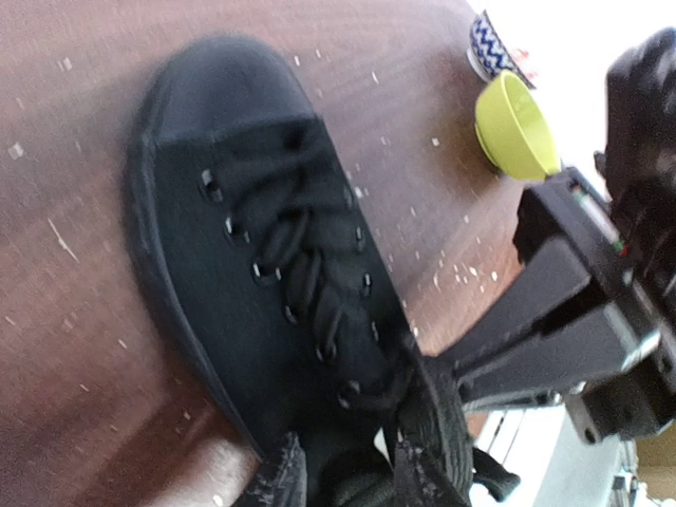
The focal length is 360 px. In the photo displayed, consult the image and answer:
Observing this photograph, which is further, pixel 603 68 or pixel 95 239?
pixel 603 68

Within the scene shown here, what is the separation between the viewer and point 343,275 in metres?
0.11

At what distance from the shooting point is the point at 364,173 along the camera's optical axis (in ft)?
0.67

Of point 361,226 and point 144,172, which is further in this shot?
point 361,226

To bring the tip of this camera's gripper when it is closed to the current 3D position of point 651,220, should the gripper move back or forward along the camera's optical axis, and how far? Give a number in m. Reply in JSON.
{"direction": "back", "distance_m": 0.033}

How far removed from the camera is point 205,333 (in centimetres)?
10.4

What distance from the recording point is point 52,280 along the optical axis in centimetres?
9.8

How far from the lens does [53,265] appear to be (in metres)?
0.10

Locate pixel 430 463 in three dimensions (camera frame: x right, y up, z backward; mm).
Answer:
(20, -47, -73)

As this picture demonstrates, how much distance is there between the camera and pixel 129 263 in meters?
0.12

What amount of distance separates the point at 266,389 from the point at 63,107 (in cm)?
14.1

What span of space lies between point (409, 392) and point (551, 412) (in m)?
0.30

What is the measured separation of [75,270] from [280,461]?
0.10 m

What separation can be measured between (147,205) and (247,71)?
6.2 centimetres

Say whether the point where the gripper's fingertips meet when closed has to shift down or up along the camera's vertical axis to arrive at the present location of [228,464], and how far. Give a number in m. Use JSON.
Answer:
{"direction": "down", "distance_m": 0.028}

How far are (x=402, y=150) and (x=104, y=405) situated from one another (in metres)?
0.22

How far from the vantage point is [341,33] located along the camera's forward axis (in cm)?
22.3

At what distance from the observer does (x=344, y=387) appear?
0.10 metres

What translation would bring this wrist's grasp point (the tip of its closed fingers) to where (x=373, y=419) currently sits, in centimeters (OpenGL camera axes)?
(0.7, 0.5, -0.9)

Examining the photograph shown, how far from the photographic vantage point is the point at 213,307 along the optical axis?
10.5 cm

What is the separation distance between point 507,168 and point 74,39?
0.33 m

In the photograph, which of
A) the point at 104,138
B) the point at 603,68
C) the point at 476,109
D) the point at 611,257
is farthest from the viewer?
the point at 603,68

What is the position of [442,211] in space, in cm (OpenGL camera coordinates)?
(6.7, 3.7, -24.4)

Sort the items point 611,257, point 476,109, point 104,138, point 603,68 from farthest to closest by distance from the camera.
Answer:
point 603,68 > point 476,109 > point 104,138 > point 611,257

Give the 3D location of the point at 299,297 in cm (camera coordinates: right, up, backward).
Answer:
(-1.5, -1.0, -10.9)

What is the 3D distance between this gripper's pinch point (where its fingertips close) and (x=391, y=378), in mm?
24

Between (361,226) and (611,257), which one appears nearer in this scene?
(611,257)
